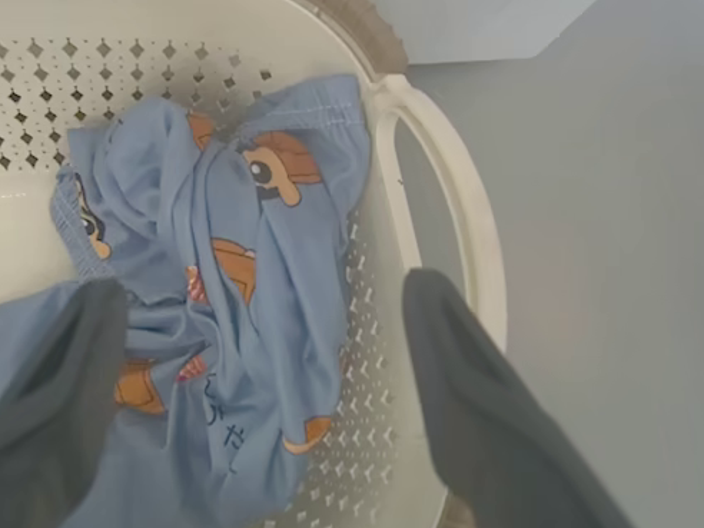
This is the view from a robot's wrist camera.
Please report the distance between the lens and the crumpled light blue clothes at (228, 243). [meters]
0.223m from the camera.
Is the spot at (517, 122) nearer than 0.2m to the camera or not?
no
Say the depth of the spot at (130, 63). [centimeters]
About 26.3cm from the camera.
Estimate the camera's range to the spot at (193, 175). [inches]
I'd say 9.1in.
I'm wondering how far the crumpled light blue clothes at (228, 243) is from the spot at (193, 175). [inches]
It's about 1.1in.
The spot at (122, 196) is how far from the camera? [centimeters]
It's roughly 24.9cm from the lens.
